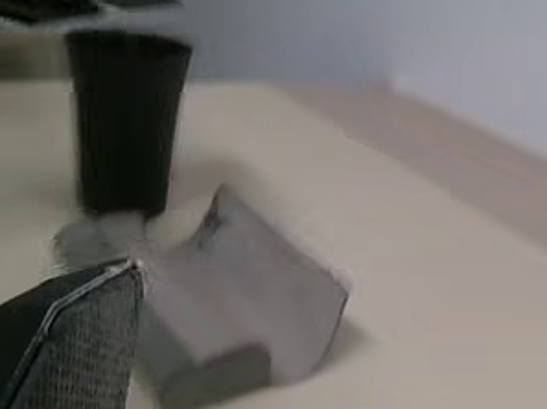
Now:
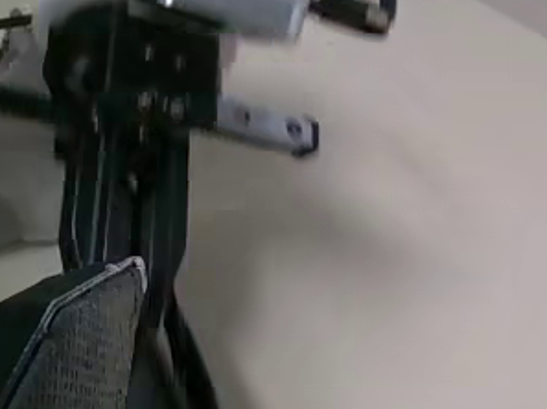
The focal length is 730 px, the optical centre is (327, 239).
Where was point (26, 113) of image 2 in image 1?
moved
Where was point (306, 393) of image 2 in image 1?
out of view
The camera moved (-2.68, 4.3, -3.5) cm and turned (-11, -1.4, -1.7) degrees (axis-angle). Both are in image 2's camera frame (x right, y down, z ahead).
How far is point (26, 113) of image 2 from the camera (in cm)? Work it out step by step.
In image 1: it moved, so can't triangulate
Estimated depth ~ 23.3 cm
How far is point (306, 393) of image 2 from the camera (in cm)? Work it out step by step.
In image 1: out of view, so can't triangulate
Estimated depth ~ 26.3 cm
